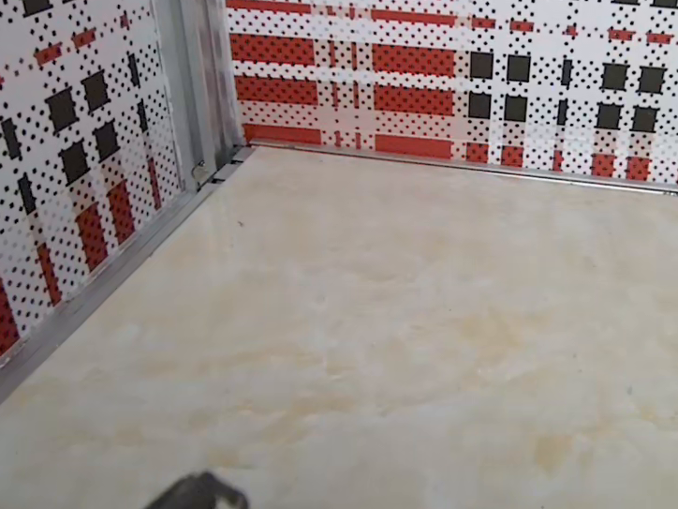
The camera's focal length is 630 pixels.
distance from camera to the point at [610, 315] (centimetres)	34.6
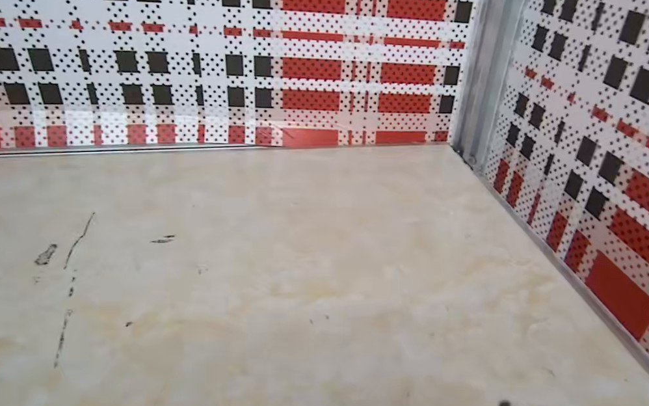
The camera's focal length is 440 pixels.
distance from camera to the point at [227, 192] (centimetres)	43.2
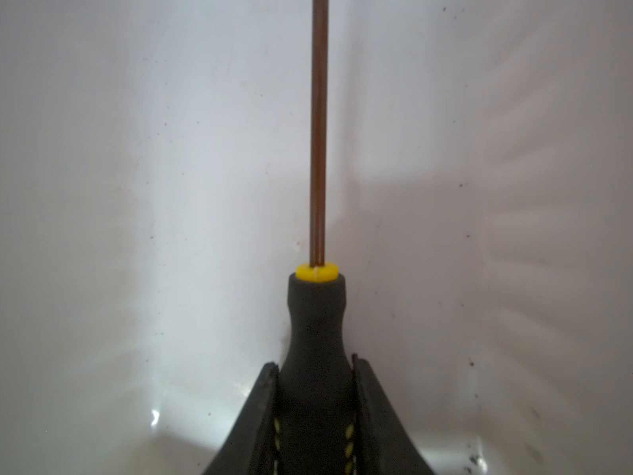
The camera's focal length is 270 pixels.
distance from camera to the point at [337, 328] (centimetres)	8.3
